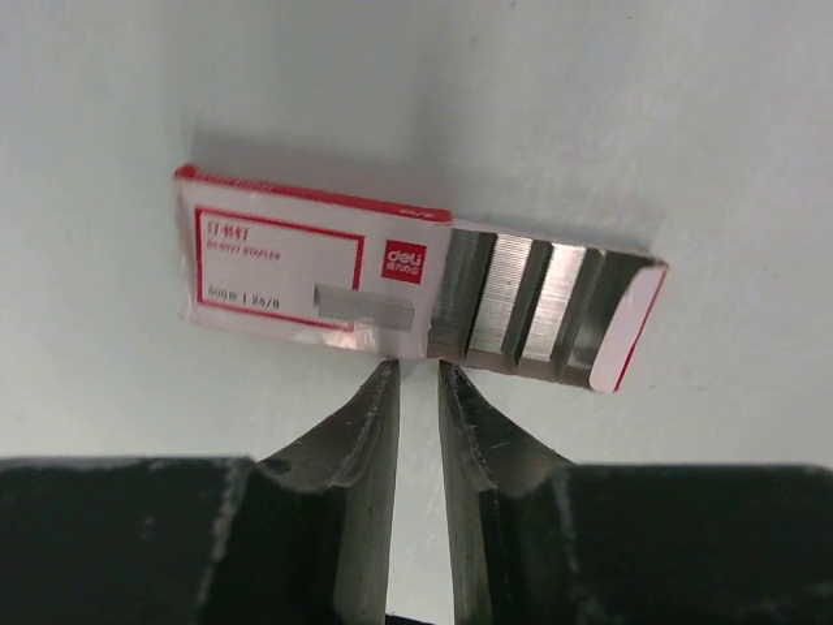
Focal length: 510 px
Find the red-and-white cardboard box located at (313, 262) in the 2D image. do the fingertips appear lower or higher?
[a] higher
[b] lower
[b]
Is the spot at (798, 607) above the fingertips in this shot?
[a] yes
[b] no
[b]
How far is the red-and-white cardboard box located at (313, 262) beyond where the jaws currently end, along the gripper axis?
0.6 centimetres
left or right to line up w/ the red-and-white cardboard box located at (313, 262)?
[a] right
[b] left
[b]
